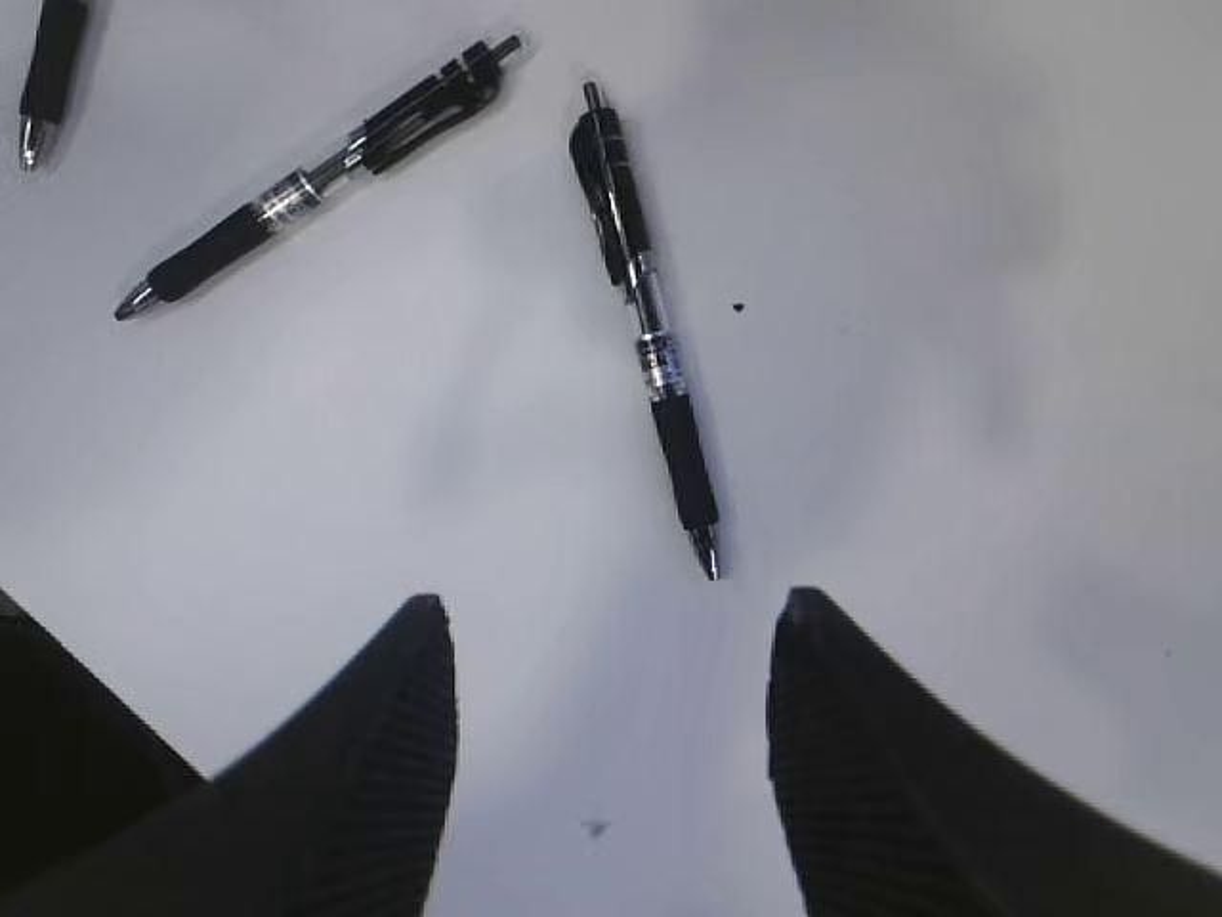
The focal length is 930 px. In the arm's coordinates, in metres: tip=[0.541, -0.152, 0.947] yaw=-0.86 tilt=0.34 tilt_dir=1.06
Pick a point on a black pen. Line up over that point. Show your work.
Black pen: pixel (35, 128)
Going straight down, the gripper lands at: (657, 452)
Offset right in the image ≈ -0.191 m
Offset up in the image ≈ 0.097 m
Image right, in the arm's axes = (cos(yaw), sin(yaw)) = (cos(-0.86), sin(-0.86)) = (0.652, -0.758)
Image up, in the arm's axes = (-sin(yaw), cos(yaw)) = (0.758, 0.652)
Move = offset right * image right + offset up * image up = -0.191 * (0.652, -0.758) + 0.097 * (0.758, 0.652) = (-0.051, 0.208) m
Goal = tip + move = (0.541, -0.152) + (-0.051, 0.208) = (0.490, 0.056) m
Distance to move = sqrt((-0.051)^2 + 0.208^2) = 0.214 m
Already lined up (within 0.02 m)? 0.214 >= 0.02, so no
